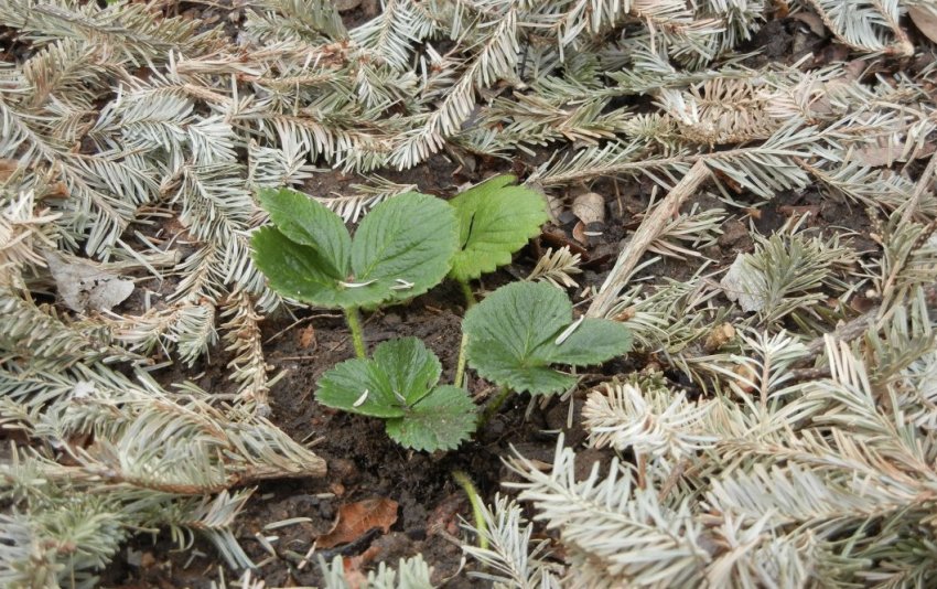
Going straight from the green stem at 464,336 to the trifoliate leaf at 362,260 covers 5.4 centimeters.
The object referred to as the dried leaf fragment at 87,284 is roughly 3.7 centimeters long.
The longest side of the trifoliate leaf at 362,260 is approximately 8.0 centimeters.
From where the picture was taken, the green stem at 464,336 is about 53.4 centimeters away.
